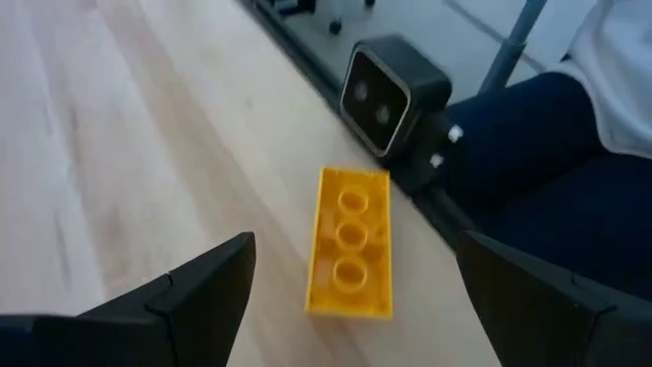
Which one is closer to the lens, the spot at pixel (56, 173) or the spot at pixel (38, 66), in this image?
The spot at pixel (56, 173)
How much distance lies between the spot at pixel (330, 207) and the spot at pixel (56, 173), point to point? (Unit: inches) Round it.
5 in
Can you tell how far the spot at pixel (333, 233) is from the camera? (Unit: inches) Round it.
5 in
